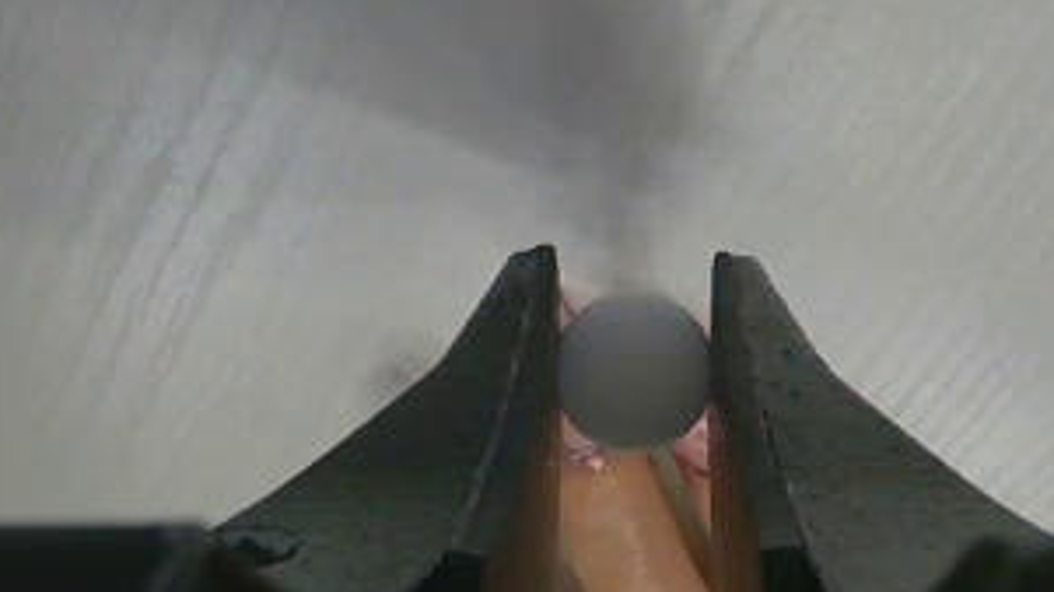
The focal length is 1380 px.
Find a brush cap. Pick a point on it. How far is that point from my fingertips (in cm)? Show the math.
Where the fingertips would meet: at (640, 282), depth ≈ 14.9 cm
Brush cap: at (639, 366), depth ≈ 12.8 cm
Forward = object depth − fingertip depth = 12.8 − 14.9 = -2.1 cm
Right of the fingertips ≈ 0.0 cm
Down from the fingertips ≈ 0.5 cm
Straight-line distance = √(forward² + right² + down²) = √((-2.1)² + 0.0² + 0.5²) = 2.2 cm
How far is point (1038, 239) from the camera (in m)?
0.171
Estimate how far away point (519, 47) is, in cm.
14.5
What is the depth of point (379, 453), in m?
0.091
